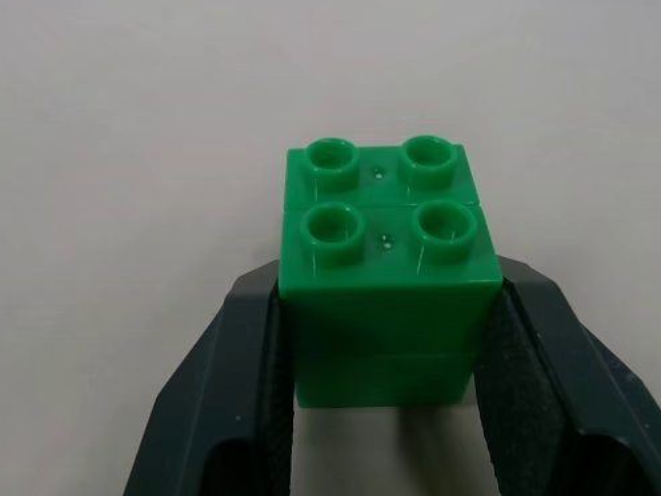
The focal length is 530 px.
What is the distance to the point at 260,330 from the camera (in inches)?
2.75

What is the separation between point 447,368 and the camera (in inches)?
3.72

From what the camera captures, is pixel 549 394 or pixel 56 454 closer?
pixel 549 394

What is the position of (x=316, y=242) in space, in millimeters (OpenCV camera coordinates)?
(-2, -1, 78)

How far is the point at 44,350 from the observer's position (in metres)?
0.107

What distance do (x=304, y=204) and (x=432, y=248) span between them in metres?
0.025

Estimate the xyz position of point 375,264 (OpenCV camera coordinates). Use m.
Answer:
(0.007, 0.002, 0.080)

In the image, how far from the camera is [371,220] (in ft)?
0.283

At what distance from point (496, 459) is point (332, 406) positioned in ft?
0.096

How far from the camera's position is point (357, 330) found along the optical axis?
0.084 metres

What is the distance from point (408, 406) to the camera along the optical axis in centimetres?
9.7

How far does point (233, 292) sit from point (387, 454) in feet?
0.133

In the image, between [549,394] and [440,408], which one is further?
[440,408]

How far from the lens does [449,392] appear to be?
9.8cm

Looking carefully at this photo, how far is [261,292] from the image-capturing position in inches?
3.07

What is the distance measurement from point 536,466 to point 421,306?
0.088ft

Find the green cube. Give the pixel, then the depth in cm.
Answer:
(388, 276), 7.8 cm
